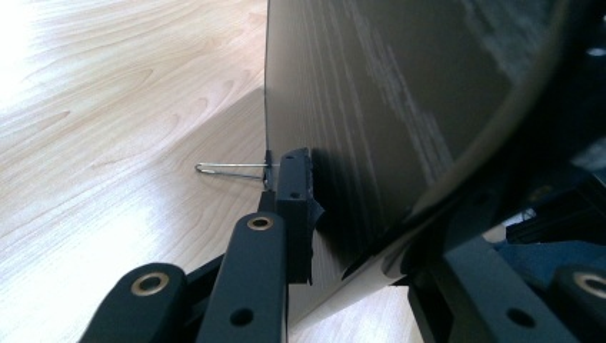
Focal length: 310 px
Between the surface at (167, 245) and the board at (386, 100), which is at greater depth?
The surface at (167, 245) lies farther out.

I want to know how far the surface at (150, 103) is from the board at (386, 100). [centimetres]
Roughly 32.2 centimetres.

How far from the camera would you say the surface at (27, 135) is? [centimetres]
25.6 centimetres or so.

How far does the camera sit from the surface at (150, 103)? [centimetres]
Approximately 32.2 centimetres.

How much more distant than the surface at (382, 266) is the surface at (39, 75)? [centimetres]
Just about 22.0 centimetres.

